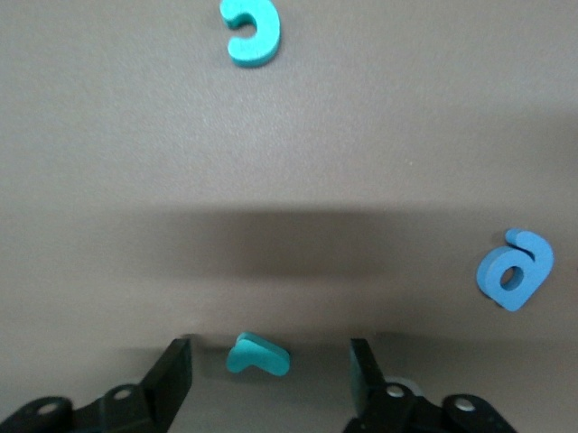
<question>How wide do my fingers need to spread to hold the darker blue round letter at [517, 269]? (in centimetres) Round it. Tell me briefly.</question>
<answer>In reality, the darker blue round letter at [517, 269] is 3 centimetres wide.</answer>
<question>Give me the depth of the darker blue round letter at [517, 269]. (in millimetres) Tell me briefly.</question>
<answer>Measured from the camera, the darker blue round letter at [517, 269] is 151 millimetres away.</answer>
